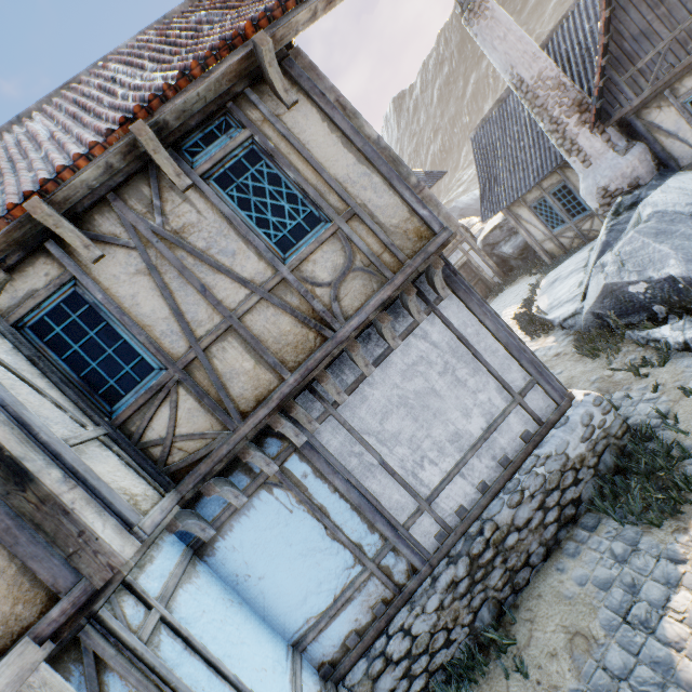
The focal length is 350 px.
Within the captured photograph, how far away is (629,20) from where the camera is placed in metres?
7.21

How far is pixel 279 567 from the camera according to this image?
14.0ft

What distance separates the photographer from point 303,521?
436 cm

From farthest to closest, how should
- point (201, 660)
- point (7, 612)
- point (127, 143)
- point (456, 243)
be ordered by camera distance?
1. point (456, 243)
2. point (127, 143)
3. point (201, 660)
4. point (7, 612)

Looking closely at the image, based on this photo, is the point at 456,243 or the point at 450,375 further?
the point at 456,243

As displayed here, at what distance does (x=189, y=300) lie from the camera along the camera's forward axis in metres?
3.77

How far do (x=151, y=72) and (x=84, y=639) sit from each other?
606 centimetres

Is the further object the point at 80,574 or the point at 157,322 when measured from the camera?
the point at 157,322

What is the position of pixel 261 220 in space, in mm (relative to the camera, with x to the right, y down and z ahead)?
(-969, -1438, 3951)

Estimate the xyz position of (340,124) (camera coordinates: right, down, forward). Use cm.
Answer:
(-7, -264, 414)

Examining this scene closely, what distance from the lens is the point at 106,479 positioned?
2.93m

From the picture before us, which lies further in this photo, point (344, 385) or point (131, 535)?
point (344, 385)

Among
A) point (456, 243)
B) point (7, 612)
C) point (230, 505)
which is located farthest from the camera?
point (456, 243)

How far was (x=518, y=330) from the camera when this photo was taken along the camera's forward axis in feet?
36.9

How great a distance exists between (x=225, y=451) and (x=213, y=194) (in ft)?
9.25

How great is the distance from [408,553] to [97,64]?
8.91 meters

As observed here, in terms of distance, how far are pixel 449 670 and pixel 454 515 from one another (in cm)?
180

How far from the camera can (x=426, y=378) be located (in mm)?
4742

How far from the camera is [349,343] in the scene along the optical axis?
13.6ft

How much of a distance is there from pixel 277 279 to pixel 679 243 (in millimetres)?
6873

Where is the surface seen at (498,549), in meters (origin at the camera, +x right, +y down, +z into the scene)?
(2.00, 2.66, 4.52)

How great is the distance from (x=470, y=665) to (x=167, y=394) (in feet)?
16.0

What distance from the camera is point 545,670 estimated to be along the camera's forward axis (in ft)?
12.1
